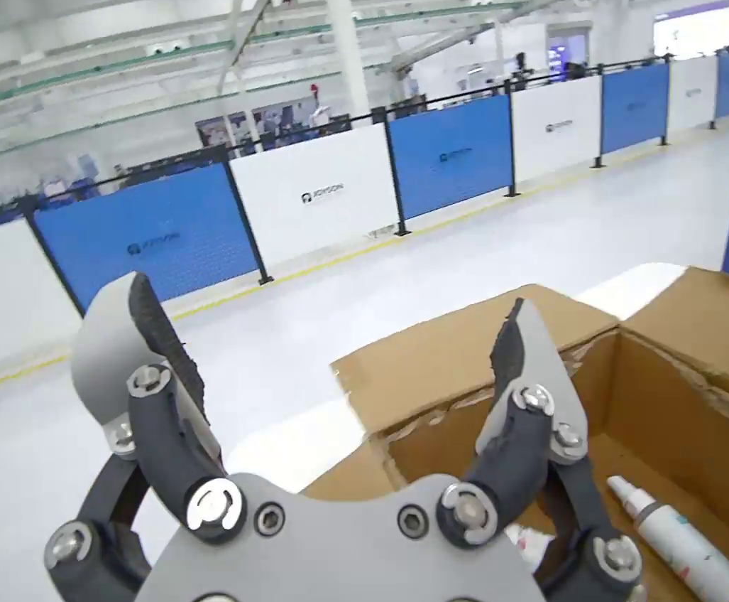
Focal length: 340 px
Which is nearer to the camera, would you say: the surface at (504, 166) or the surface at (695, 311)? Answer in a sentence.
Weighing the surface at (504, 166) against the surface at (695, 311) for camera distance, the nearer is the surface at (695, 311).
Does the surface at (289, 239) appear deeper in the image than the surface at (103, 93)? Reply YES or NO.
NO
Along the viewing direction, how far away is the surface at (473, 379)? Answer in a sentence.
The surface at (473, 379) sits 1.2 feet from the camera.
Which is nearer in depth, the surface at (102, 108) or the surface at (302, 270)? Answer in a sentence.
For the surface at (102, 108) versus the surface at (302, 270), closer to the camera is the surface at (302, 270).
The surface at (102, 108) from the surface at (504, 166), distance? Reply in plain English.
Straight-line distance, the surface at (102, 108) to the surface at (504, 166): 29.2 feet.
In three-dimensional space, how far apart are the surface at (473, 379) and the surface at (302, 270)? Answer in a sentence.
The surface at (302, 270) lies at a distance from the surface at (473, 379) of about 8.7 feet.
